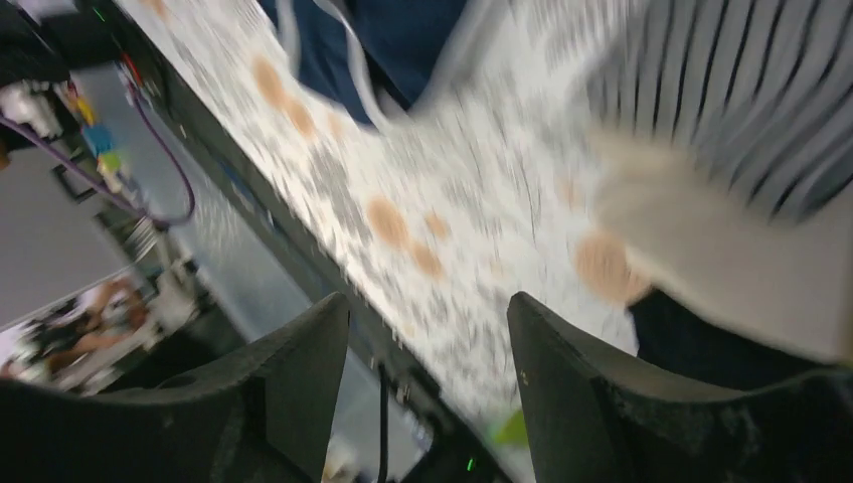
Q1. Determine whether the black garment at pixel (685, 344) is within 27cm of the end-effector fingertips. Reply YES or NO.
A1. YES

